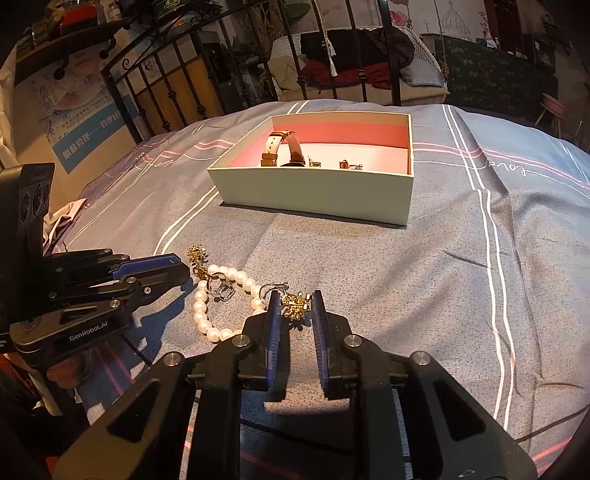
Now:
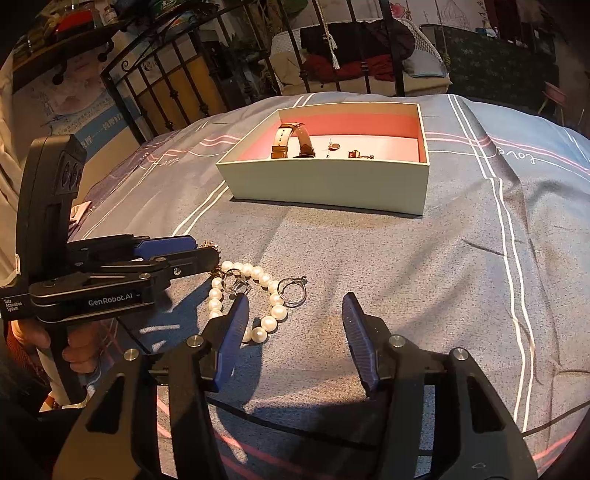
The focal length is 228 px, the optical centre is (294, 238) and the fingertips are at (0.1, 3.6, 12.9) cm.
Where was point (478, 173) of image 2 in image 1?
[466, 185]
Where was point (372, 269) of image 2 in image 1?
[352, 278]
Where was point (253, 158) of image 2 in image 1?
[243, 165]
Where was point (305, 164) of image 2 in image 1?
[293, 173]
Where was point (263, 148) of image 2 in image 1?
[254, 155]
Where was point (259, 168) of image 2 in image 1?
[248, 175]
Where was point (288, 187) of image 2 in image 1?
[277, 194]
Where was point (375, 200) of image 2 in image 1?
[360, 209]
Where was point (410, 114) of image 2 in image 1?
[401, 124]
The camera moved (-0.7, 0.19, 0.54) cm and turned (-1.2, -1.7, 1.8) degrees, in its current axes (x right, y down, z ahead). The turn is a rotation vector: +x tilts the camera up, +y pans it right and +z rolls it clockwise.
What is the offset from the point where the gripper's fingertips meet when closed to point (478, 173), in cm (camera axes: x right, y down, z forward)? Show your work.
In image 1: (466, 185)
Lens distortion: too large to triangulate
Estimated depth ≈ 17.3 cm
Right of the camera ≈ 19.4 cm
Down from the camera ≈ -6.8 cm
From the fingertips = (right, down, depth) - fingertips = (19.4, -6.8, 17.3) - (0.1, 3.6, 12.9) = (19.3, -10.4, 4.4) cm
Would closing now pinch that exact spot? no
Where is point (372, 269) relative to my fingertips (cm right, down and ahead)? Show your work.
In image 1: (352, 278)
Lens distortion: too large to triangulate
Estimated depth ≈ 14.1 cm
Right of the camera ≈ 5.1 cm
Down from the camera ≈ 2.0 cm
From the fingertips = (right, down, depth) - fingertips = (5.1, 2.0, 14.1) - (0.1, 3.6, 12.9) = (5.0, -1.6, 1.2) cm
Would closing now pinch that exact spot? no
